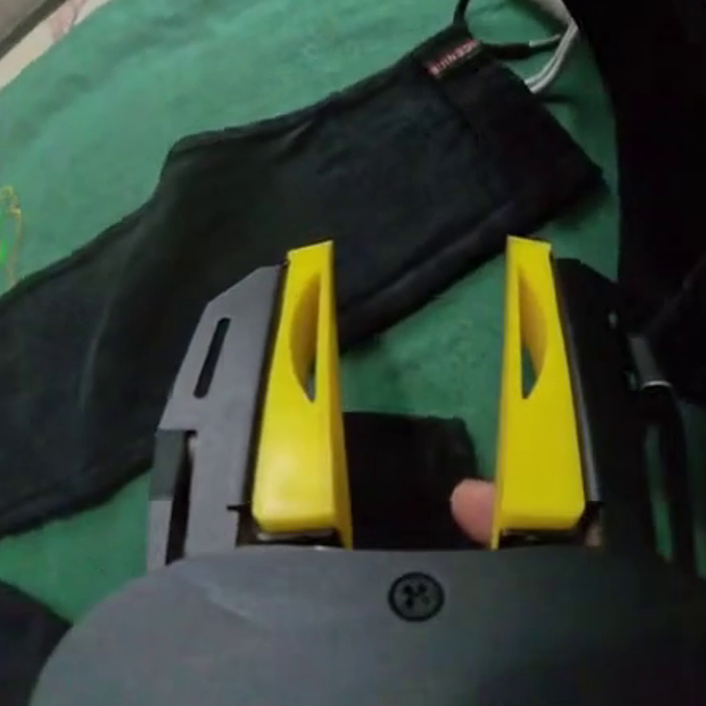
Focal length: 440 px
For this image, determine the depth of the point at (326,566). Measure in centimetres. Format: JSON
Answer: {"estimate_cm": 5.5}
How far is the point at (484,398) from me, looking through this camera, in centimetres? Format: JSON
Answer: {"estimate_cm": 18.4}
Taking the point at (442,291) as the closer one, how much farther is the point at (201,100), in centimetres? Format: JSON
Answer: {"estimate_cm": 9.3}
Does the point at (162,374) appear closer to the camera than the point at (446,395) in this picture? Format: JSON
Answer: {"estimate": false}
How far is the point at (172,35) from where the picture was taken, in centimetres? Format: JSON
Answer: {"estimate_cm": 33.9}
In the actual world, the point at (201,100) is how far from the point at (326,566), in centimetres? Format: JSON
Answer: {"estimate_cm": 33.7}
